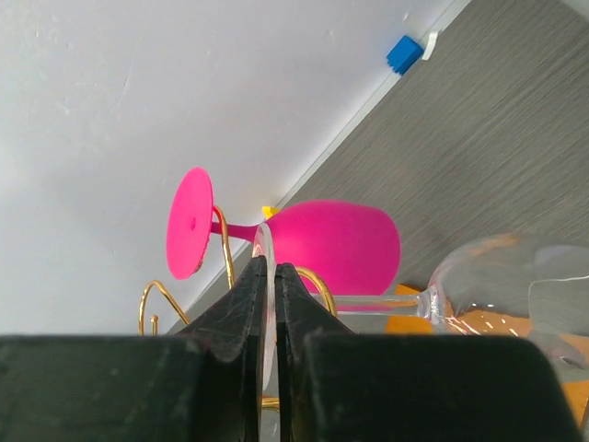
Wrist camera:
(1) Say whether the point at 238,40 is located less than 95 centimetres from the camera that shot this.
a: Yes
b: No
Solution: a
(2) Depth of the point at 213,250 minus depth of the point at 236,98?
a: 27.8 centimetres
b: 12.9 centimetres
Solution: a
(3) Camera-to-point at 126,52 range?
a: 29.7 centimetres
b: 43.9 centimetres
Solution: b
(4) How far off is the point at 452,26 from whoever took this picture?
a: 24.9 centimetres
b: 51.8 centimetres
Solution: b
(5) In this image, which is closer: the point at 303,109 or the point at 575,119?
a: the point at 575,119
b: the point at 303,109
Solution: a
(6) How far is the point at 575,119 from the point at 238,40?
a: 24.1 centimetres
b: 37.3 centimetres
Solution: b
